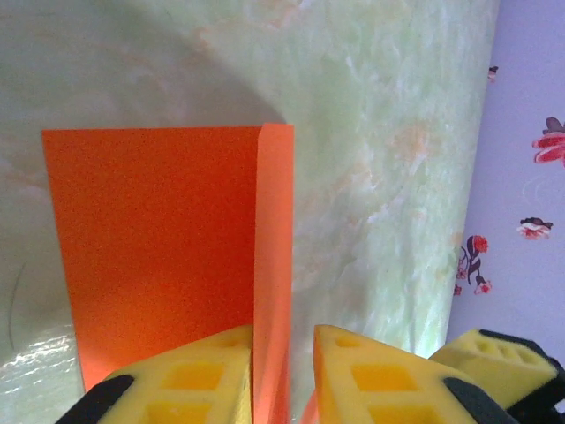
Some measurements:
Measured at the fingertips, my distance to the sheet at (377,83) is 19 cm.
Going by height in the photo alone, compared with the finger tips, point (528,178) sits higher.
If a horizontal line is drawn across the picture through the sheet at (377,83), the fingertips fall below it.
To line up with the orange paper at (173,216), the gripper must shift left.
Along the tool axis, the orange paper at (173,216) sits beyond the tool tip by 2 cm.
